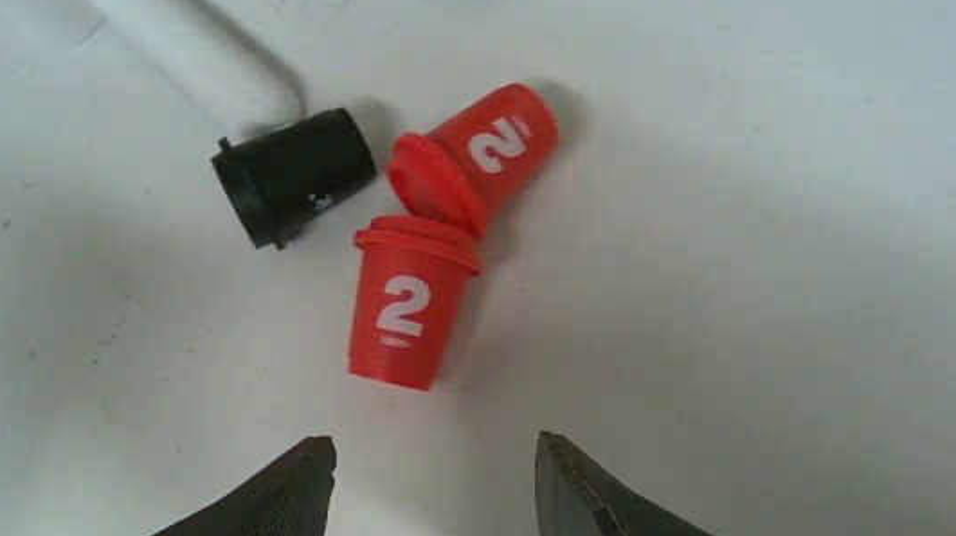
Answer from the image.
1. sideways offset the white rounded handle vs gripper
left: 2.4 inches
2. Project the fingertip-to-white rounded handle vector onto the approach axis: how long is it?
5.4 inches
